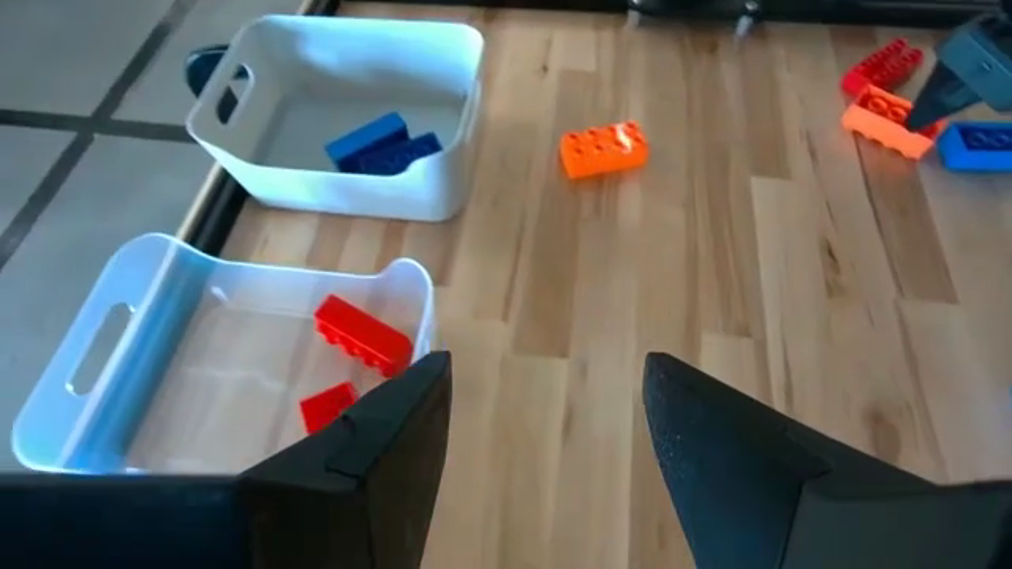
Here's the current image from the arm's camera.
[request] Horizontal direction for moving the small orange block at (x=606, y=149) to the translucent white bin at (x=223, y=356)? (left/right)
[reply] Left.
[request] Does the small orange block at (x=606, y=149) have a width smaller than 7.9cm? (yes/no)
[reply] Yes.
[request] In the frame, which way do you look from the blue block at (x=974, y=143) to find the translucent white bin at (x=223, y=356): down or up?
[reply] Down.
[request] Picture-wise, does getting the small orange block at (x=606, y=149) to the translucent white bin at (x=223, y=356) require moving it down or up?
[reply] Down.
